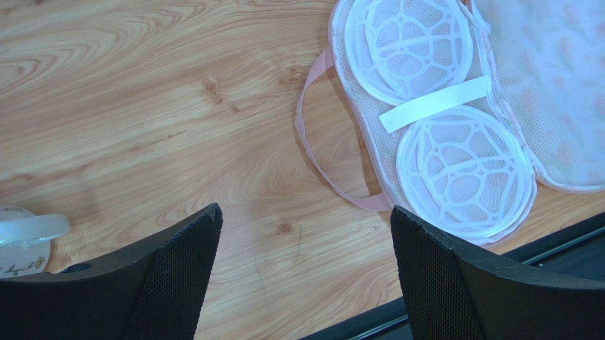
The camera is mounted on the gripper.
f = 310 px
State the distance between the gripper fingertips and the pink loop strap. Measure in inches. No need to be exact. 8 inches
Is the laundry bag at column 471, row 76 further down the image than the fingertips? no
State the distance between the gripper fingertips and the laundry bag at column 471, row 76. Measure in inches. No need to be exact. 13 inches
